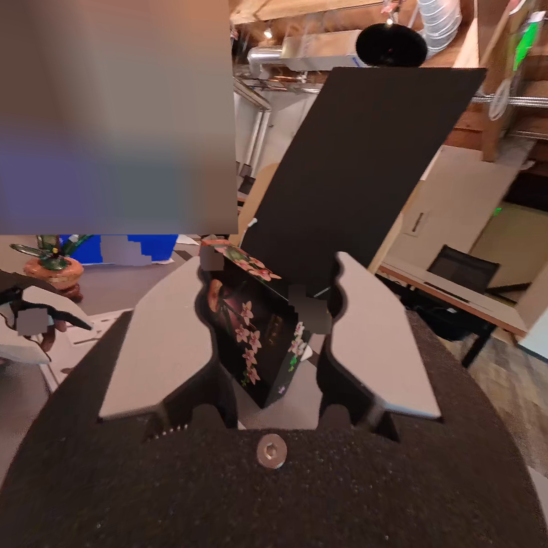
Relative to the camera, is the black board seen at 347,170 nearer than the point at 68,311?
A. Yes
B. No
B. No
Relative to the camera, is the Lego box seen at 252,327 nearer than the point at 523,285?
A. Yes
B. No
A. Yes
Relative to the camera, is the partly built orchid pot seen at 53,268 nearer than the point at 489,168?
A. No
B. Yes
B. Yes
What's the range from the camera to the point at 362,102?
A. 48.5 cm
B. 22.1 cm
A. 48.5 cm
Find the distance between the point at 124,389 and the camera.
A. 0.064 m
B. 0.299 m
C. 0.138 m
A. 0.064 m
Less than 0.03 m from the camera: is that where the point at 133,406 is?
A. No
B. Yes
A. No
